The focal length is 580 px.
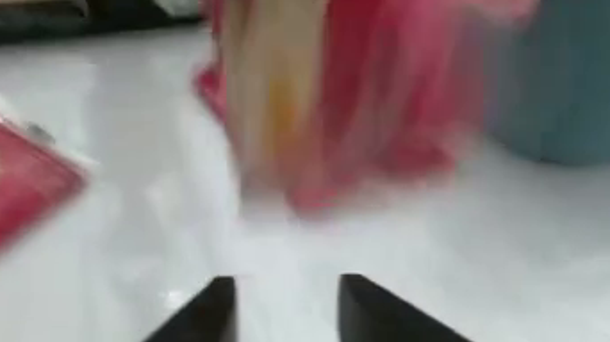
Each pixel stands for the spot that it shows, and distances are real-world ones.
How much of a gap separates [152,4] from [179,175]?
0.203 metres

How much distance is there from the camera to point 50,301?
248 mm

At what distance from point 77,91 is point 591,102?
31.8cm

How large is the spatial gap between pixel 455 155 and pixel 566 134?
0.061 meters

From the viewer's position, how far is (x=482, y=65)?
14.60 inches

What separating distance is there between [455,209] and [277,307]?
0.124 metres

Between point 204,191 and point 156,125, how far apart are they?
2.90 inches

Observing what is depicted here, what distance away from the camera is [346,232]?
307mm

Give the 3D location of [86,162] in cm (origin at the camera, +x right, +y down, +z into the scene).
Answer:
(-13.0, -0.5, 33.0)

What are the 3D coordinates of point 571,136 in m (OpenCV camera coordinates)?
(0.151, -0.019, 0.354)

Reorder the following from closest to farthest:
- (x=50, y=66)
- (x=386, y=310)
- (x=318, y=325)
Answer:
(x=386, y=310) < (x=318, y=325) < (x=50, y=66)

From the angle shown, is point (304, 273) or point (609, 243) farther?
point (609, 243)

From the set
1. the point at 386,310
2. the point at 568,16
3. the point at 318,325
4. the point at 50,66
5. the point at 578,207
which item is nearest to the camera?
the point at 386,310

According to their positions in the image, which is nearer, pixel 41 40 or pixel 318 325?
pixel 318 325

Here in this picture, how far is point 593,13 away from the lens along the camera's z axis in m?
0.305

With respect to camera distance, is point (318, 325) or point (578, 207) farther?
point (578, 207)

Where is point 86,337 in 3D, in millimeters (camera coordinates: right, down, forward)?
(-94, 72, 236)

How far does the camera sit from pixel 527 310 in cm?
27.8

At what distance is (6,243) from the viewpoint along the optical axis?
272 millimetres

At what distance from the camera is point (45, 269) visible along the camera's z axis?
10.33 inches

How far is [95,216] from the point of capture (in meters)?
0.295

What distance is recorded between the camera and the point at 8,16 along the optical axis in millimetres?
432

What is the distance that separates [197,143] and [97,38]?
0.560ft
